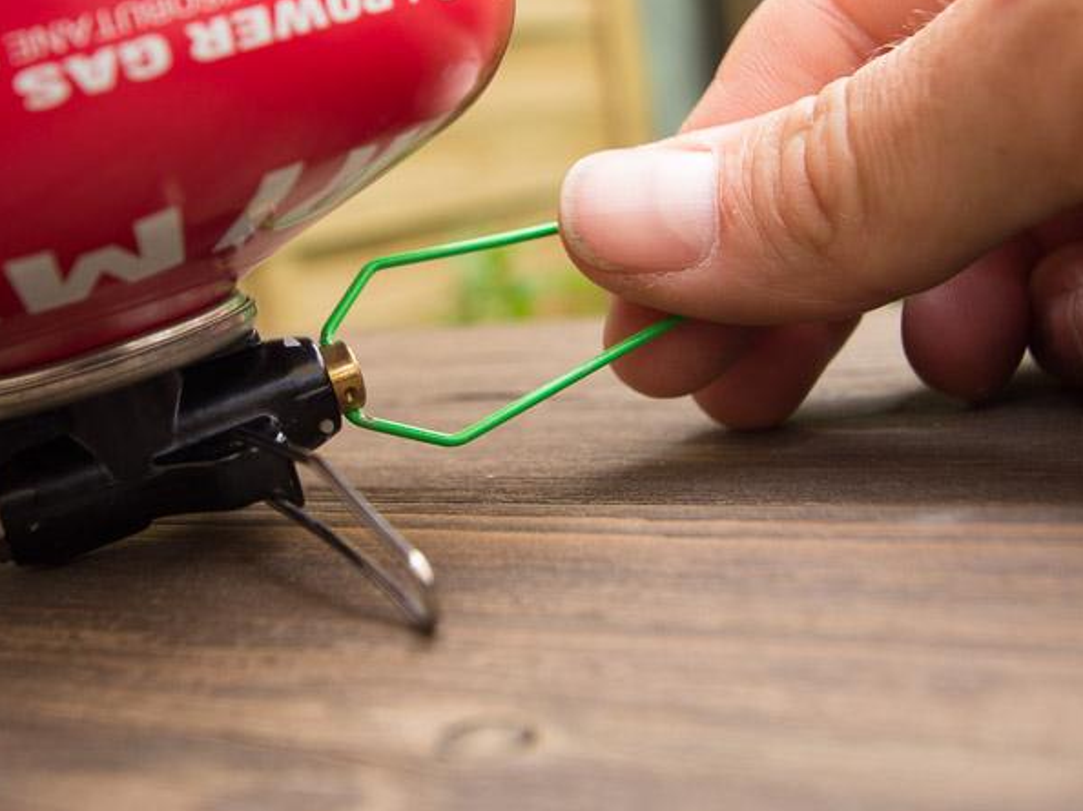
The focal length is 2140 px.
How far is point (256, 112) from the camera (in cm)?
24.3
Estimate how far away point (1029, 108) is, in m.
0.256
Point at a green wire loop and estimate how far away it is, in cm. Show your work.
Position in the image: (518, 401)
Endpoints: (321, 332), (675, 325)
Size in the image = √((675 − 321)² + (332 − 325)²) = 354 px
True size ≈ 4.8 cm
Depth = focal length × true size / size in the image = 2140 × 4.8 / 354 = 29.0 cm
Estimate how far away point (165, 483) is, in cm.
27.5
